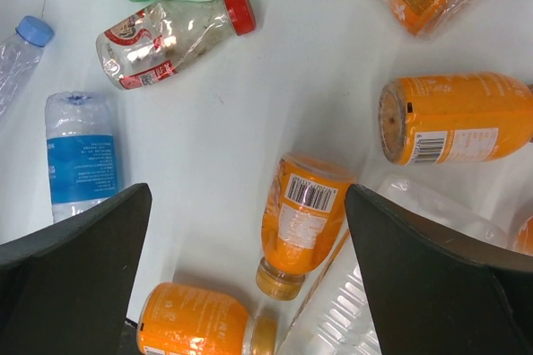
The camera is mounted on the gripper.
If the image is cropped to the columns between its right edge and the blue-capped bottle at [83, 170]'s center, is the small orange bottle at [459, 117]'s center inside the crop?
yes
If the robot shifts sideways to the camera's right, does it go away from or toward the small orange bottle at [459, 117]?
toward
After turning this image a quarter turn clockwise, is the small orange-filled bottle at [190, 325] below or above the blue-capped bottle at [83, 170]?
below
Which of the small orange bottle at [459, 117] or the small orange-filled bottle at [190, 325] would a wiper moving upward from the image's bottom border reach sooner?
the small orange-filled bottle
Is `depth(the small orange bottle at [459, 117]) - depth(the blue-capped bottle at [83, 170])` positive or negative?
negative
